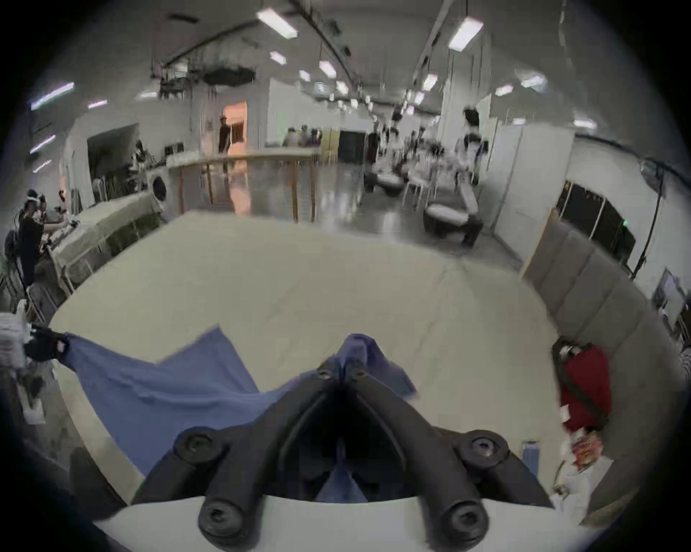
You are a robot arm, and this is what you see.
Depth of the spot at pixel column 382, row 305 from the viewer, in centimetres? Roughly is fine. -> 55
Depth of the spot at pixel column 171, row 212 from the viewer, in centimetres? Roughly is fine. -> 190
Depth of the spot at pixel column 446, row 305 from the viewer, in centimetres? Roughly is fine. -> 57
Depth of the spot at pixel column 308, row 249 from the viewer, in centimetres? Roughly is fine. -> 75
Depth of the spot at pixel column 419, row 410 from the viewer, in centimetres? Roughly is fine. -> 32
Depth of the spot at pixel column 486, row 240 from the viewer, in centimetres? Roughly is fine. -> 240
